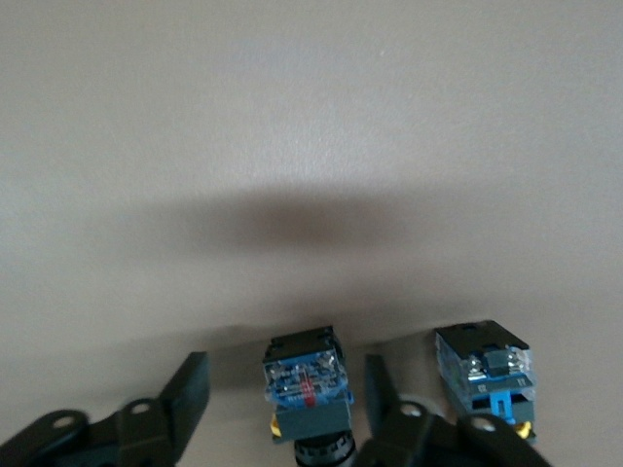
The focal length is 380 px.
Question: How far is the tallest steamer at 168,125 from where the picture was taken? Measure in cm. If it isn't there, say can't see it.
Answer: can't see it

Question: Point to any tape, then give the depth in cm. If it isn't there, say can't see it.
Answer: can't see it

